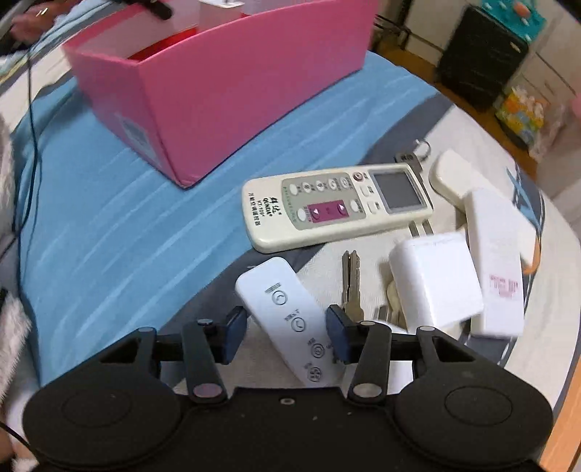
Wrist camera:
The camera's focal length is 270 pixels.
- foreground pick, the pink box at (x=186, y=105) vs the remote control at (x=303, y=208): The pink box
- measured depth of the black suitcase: 0.79 m
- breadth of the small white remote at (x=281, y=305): 0.03 m
